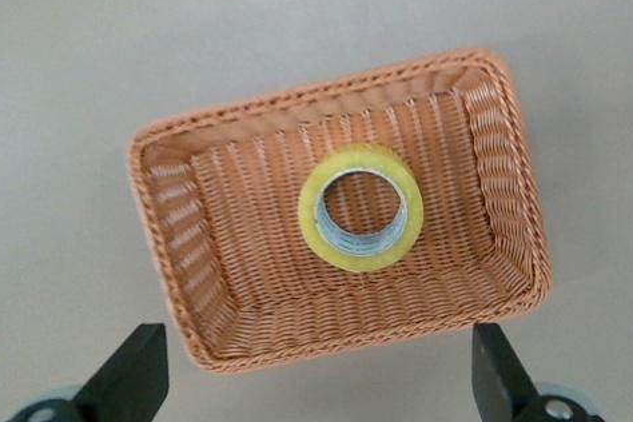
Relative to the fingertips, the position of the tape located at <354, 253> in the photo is higher.
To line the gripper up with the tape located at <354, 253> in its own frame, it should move 10 millimeters to the right and 67 millimeters down.
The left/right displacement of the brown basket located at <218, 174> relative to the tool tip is 124 millimeters to the left.
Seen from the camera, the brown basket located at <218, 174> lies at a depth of 509 millimeters.
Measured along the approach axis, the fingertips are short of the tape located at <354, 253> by 298 millimeters.
